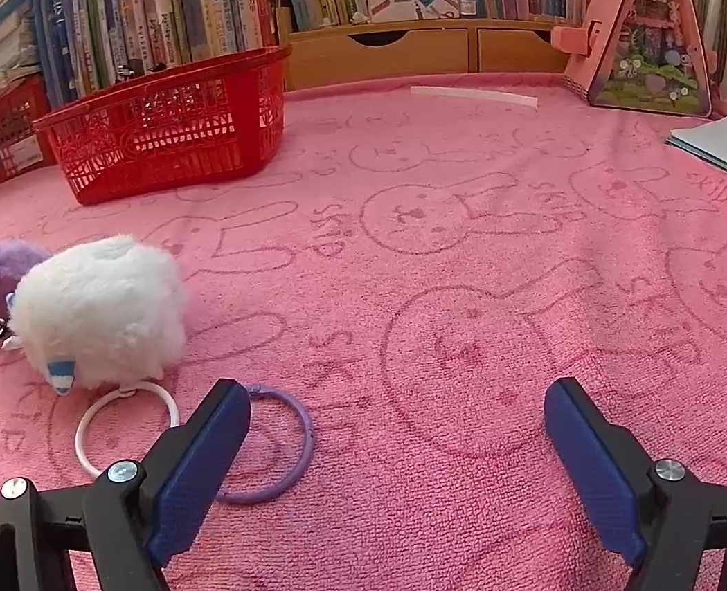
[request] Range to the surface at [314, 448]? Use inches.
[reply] approximately 4.7 inches
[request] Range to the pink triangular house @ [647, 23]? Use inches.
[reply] approximately 12.8 inches
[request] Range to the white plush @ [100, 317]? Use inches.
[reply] approximately 5.0 inches
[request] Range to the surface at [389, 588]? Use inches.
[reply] approximately 3.4 inches
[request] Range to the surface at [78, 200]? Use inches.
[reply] approximately 11.9 inches
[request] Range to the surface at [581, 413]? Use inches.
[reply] approximately 3.6 inches
